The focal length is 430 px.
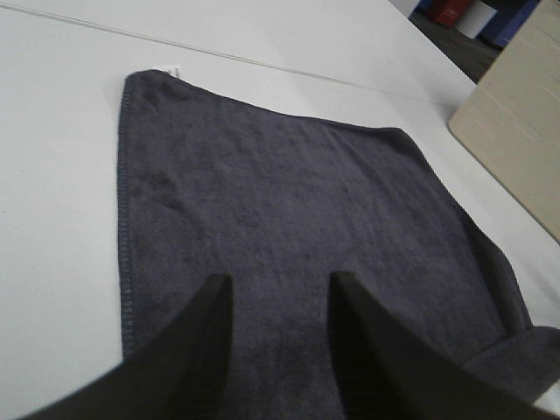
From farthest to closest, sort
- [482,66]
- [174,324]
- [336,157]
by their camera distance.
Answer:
[482,66] → [336,157] → [174,324]

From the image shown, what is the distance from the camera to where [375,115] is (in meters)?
0.537

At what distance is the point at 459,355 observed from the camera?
300 mm

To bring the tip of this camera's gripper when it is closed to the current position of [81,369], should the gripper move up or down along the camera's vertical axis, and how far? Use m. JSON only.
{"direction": "down", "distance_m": 0.046}

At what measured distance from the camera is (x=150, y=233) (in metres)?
0.256

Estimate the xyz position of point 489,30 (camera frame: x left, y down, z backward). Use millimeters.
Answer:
(-2398, -1827, -4952)

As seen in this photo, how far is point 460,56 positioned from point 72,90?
433.0 cm

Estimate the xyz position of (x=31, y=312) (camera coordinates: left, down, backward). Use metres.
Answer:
(0.112, 0.055, -0.198)

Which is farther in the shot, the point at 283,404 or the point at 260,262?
the point at 260,262

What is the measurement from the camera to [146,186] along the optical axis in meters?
0.281

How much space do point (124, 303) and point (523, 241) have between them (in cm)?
42.7

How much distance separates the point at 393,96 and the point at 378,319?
566mm

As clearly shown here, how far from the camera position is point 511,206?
1.722 ft

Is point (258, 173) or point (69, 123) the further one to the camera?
point (258, 173)

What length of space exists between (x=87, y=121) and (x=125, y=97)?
0.137ft

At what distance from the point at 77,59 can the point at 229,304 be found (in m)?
0.303

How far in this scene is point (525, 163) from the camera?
20.85 inches

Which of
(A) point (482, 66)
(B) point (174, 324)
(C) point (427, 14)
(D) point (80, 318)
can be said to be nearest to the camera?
(B) point (174, 324)

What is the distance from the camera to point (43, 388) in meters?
0.179

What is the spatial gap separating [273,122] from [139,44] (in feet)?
0.473

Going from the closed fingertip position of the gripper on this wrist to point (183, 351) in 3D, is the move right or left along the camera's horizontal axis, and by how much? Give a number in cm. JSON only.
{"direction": "left", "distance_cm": 1.7}

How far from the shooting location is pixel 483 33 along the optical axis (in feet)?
16.397

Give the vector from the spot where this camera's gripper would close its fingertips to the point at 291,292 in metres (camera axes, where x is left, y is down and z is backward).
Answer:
(-0.008, 0.032, -0.149)

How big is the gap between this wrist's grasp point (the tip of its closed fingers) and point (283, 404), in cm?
12.1

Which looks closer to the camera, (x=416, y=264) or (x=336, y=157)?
(x=416, y=264)

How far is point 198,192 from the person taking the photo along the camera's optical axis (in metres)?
0.298

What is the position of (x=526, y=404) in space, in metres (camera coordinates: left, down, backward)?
(-0.035, 0.030, -0.062)
